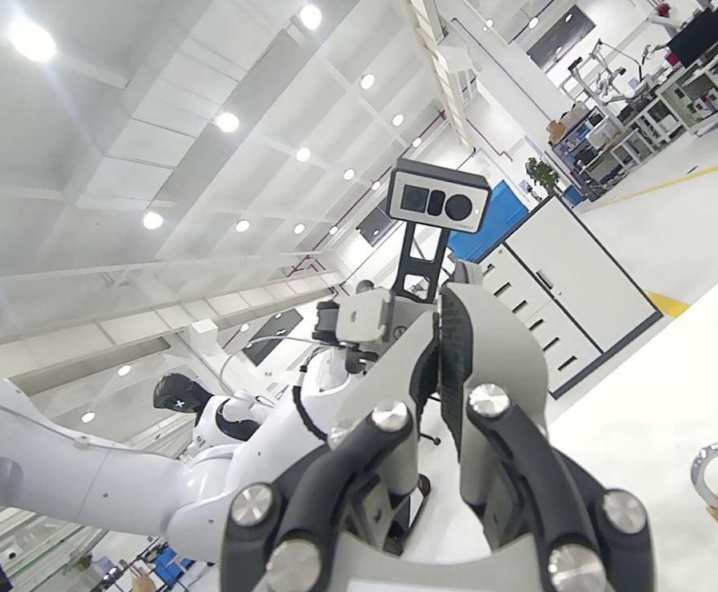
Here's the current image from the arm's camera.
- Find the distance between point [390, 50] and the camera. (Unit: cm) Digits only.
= 465.6
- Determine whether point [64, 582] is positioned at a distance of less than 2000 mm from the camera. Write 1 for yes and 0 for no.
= 0
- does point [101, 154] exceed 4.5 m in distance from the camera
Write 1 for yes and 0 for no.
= 0
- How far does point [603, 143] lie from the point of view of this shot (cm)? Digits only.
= 520.2
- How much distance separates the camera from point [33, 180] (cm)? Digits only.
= 325.6
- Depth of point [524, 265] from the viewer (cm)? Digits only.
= 207.4
